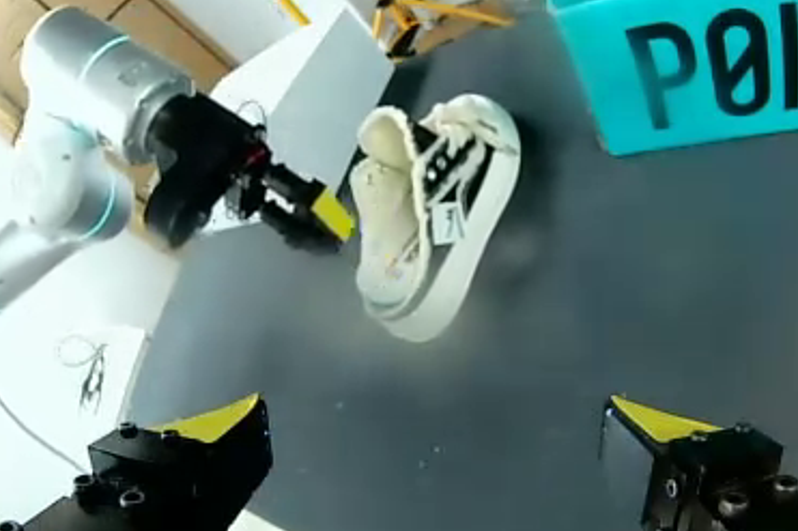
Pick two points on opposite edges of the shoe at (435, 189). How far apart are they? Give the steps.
True size ~ 20.7 cm
Opposite edges: (435, 108), (435, 336)
Apparent size = 336 - 108 = 228 px
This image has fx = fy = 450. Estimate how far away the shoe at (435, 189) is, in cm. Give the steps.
Distance = focal length * true size / apparent size = 450 * 20.7 / 228 = 40.9 cm
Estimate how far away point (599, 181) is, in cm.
38.1
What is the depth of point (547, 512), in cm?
25.9
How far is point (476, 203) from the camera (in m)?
0.398
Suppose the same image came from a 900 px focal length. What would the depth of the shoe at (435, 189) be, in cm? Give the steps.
Distance = focal length * true size / apparent size = 900 * 20.7 / 228 = 81.7 cm
